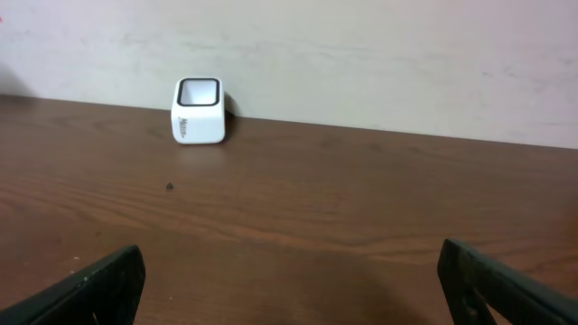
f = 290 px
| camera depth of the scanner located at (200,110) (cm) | 47.3 |
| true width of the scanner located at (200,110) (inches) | 3.5 |
